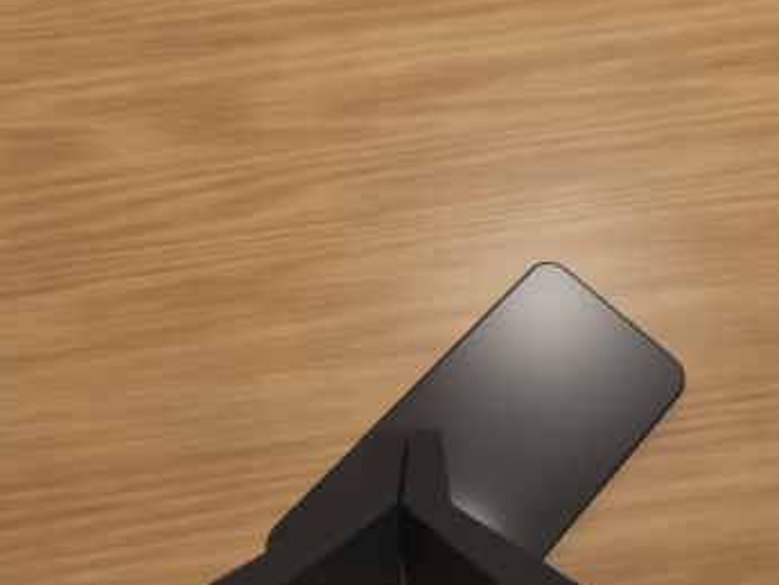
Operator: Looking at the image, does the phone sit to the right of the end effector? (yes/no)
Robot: Yes
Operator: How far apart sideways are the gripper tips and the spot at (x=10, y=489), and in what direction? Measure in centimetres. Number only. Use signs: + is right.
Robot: -15.1
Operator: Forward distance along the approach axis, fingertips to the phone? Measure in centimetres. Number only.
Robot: 9.9
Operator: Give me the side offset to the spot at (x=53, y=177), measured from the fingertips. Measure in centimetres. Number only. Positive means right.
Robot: -16.5
